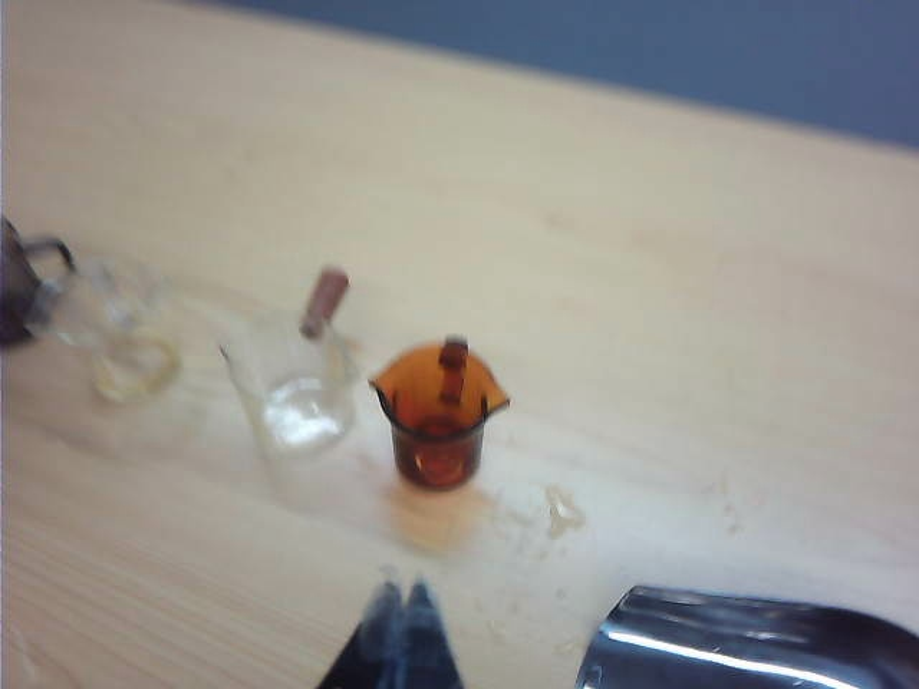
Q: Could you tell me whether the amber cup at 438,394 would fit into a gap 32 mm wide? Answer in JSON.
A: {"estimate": false}
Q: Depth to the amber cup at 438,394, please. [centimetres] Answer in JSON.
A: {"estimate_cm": 35.6}
